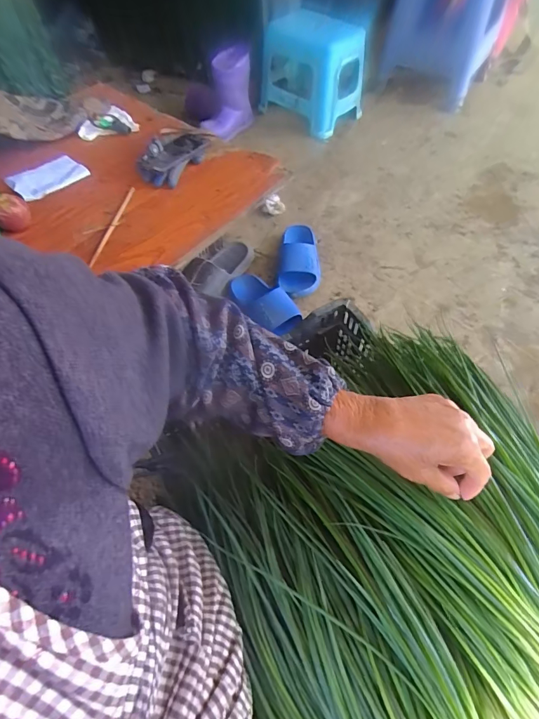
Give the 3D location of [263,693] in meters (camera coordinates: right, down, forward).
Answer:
(-0.006, 0.311, 0.360)

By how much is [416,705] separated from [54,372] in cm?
37.3

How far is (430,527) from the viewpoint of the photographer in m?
0.35

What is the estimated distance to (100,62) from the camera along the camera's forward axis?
198.3cm

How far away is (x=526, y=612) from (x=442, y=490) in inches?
4.43

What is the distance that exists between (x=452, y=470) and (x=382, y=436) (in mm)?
94

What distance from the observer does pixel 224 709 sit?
0.30 metres

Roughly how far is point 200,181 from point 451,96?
1.30 metres

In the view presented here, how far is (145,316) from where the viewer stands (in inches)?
11.23

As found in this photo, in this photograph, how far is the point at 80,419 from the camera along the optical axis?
18.0cm

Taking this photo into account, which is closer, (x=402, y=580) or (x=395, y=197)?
(x=402, y=580)

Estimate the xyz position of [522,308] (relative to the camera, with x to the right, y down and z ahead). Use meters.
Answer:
(0.616, -0.123, 0.950)

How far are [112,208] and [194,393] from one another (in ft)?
2.07

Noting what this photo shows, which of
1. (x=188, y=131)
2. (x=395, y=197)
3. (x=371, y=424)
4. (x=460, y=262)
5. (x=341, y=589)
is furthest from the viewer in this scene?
(x=395, y=197)

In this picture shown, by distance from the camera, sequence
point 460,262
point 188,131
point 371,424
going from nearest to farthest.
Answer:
1. point 371,424
2. point 188,131
3. point 460,262

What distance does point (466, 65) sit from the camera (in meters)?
1.47

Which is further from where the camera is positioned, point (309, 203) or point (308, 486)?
point (309, 203)

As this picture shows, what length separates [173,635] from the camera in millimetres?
327

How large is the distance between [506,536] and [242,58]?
1322 mm

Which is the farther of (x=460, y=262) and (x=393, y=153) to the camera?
(x=393, y=153)

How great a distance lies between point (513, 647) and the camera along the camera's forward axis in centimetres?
31.3

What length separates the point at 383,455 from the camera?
0.32m

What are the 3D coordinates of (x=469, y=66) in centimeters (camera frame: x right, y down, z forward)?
(74.9, -109.5, 147.8)
